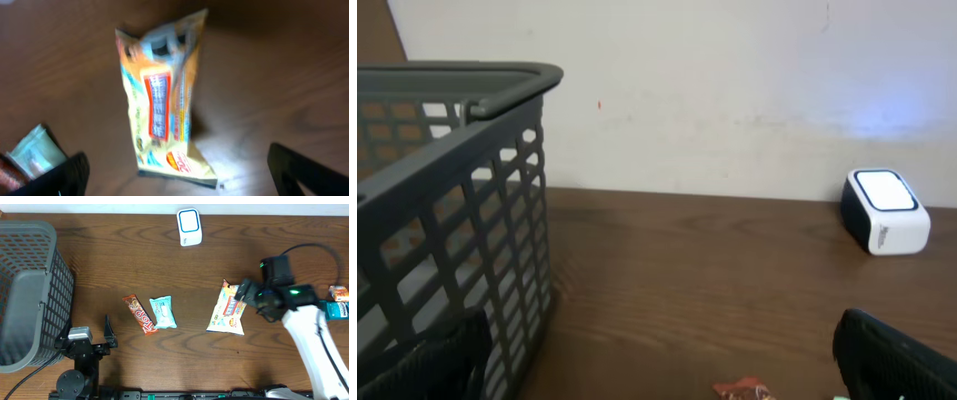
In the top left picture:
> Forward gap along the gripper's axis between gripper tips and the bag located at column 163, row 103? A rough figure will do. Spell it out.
Thirteen centimetres
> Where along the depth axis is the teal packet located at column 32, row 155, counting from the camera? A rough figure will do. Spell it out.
Thirty centimetres
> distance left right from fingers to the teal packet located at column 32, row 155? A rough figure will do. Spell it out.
Left: twenty-four centimetres
